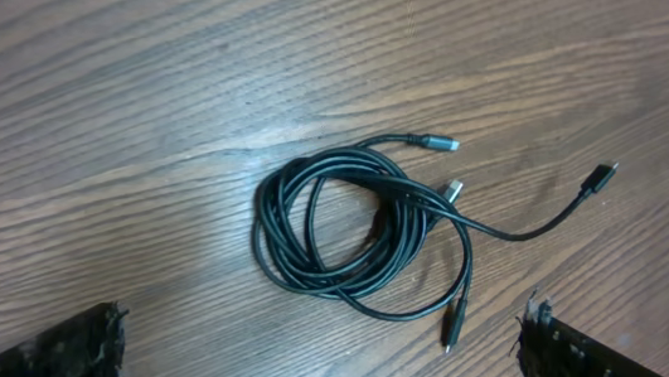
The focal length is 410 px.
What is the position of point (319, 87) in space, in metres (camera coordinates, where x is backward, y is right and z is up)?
(-0.283, -0.011, 0.070)

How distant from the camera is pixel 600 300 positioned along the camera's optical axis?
0.353 m

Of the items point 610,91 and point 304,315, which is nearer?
point 304,315

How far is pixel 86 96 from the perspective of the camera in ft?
0.780

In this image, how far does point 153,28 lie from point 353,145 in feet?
0.478

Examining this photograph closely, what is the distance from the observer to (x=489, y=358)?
12.41 inches

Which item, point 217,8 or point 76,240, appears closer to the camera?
point 76,240

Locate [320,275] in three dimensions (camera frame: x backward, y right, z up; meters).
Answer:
(-0.257, -0.009, -0.054)

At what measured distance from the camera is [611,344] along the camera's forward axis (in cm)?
35.4

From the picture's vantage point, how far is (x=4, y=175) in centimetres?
22.3

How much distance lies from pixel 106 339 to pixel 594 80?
1.358ft

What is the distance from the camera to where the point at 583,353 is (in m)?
0.074

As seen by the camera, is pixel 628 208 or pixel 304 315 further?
pixel 628 208

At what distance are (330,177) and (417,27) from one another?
0.452 feet

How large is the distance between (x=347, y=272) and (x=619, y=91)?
0.306m

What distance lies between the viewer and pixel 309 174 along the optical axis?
254mm

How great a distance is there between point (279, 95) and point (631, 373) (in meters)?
0.243

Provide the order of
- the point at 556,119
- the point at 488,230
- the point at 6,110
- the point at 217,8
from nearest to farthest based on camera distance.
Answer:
the point at 6,110
the point at 217,8
the point at 488,230
the point at 556,119

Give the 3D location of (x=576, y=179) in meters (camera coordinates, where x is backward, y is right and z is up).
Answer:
(-0.351, 0.207, 0.008)

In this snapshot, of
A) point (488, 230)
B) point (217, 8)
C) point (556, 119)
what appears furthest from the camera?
point (556, 119)

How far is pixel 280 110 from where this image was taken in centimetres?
27.4

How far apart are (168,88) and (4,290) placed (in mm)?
145

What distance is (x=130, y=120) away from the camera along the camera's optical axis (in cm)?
24.5
